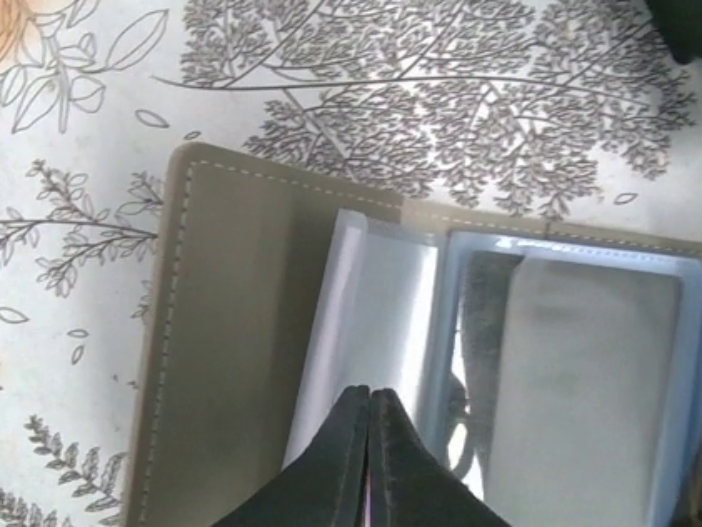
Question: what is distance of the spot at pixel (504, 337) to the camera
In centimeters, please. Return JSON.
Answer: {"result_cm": 17.0}

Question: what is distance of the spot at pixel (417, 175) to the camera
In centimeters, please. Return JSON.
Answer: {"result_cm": 18.5}

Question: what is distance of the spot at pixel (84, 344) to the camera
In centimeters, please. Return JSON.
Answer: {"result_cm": 18.7}

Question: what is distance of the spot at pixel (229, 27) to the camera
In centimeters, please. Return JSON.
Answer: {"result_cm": 18.8}

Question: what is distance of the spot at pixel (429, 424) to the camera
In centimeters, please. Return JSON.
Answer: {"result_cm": 17.2}

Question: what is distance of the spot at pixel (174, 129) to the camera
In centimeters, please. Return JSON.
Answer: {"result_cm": 18.8}

